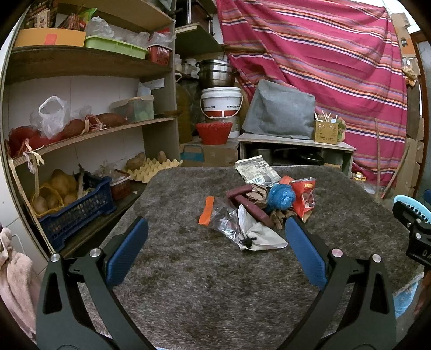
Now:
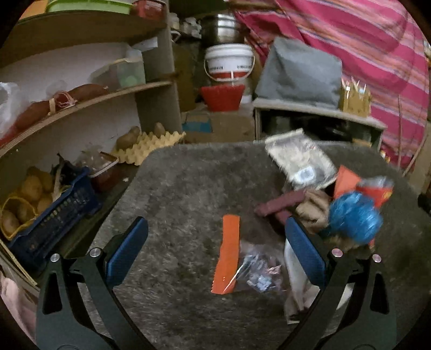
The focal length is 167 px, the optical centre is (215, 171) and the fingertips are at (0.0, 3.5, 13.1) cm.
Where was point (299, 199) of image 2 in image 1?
[248, 189]
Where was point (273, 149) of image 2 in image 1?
[238, 167]
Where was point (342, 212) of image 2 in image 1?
[271, 193]
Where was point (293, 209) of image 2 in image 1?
[244, 194]
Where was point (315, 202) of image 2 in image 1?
[259, 191]
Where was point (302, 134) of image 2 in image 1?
[262, 158]
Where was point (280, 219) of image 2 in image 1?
[238, 199]
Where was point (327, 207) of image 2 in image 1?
[266, 193]
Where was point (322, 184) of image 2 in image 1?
[269, 185]
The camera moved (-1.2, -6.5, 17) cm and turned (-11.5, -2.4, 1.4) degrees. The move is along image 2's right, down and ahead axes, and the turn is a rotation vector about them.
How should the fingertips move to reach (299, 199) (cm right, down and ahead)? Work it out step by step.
In image 1: (248, 189)
Lens distortion: too large to triangulate
Depth by eye: about 16.7 cm
Right of the camera: about 9.4 cm
Down from the camera: about 3.1 cm
Offset = (right, down, depth) - fingertips = (9.4, 3.1, 16.7) - (0.0, 3.5, 13.1) = (9.4, -0.4, 3.6) cm
Is that point where the fingertips would close? no
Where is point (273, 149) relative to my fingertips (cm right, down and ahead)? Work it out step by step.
In image 1: (238, 167)
Lens distortion: too large to triangulate
Depth by eye: about 24.6 cm
Right of the camera: about 9.0 cm
Down from the camera: about -3.4 cm
Offset = (right, down, depth) - fingertips = (9.0, -3.4, 24.6) - (0.0, 3.5, 13.1) = (9.0, -6.9, 11.5) cm
Is that point where the fingertips would close? no
